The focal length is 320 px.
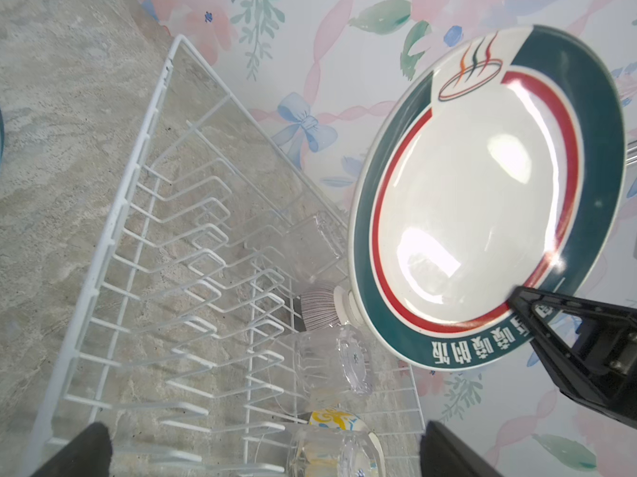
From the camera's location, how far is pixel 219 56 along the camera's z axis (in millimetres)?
499

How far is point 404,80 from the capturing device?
60.5cm

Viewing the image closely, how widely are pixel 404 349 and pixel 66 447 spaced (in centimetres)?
19.4

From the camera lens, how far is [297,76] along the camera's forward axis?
1.818ft

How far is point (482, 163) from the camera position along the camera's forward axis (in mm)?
235

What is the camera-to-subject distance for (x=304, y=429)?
29.9 cm

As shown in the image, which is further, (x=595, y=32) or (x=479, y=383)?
(x=479, y=383)

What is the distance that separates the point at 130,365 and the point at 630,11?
0.825 meters

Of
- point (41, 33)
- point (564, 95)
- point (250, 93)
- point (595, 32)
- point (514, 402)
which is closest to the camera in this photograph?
point (564, 95)

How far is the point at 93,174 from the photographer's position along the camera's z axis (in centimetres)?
26.3

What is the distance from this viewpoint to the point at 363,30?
0.523m

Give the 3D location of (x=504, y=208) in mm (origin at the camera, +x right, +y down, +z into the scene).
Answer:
(128, -19, 253)

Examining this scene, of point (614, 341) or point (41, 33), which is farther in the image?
point (41, 33)

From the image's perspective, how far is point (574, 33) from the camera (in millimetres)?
599

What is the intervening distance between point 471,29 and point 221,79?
40.1cm

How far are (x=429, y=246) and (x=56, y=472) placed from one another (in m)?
0.225

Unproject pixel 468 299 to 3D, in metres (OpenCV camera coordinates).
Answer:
(0.108, 0.043, 0.257)

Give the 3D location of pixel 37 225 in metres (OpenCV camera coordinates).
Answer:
(-0.210, -0.009, 0.207)

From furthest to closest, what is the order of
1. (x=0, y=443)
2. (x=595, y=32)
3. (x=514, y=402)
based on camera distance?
1. (x=514, y=402)
2. (x=595, y=32)
3. (x=0, y=443)

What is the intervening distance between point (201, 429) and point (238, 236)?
23.2 cm

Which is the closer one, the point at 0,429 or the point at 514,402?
the point at 0,429

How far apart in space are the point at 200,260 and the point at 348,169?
48.2 centimetres

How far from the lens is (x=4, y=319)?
0.170 m
